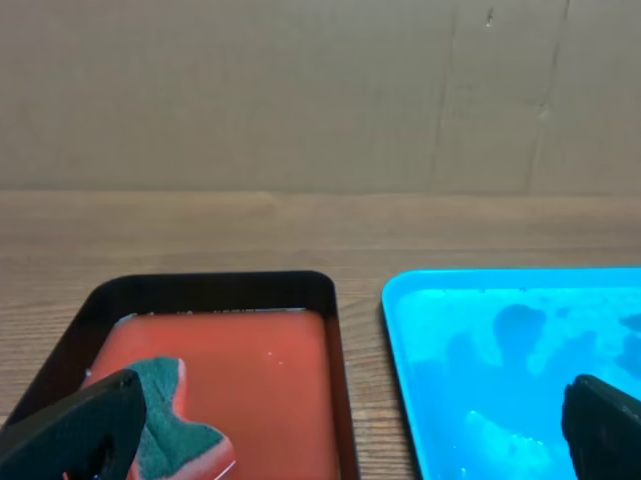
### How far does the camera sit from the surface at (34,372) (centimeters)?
Around 32.7 cm.

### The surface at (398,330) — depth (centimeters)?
Close to 35.5 cm.

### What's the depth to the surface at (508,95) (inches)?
The surface at (508,95) sits about 22.4 in away.

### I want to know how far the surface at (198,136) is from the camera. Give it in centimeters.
59.7 cm or so.

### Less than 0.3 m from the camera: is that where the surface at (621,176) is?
no

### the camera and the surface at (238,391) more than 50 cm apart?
no

